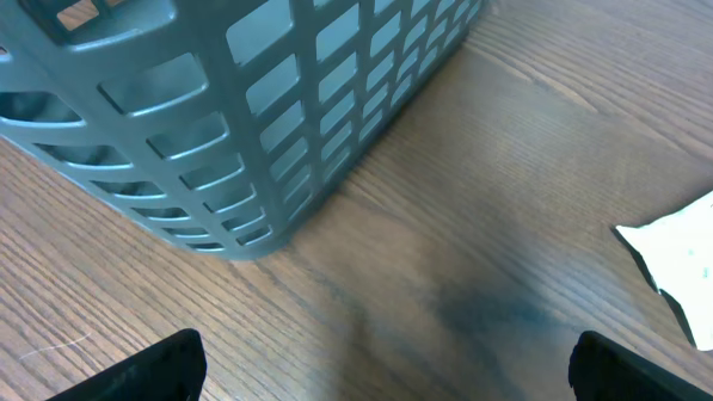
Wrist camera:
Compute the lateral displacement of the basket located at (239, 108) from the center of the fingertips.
left 4.6 cm

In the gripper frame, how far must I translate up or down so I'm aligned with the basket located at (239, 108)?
up 4.9 cm

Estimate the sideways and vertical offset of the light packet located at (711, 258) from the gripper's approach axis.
right 20.2 cm, down 5.6 cm

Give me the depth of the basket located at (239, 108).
12.5 cm

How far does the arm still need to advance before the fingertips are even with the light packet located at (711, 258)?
13.1 cm

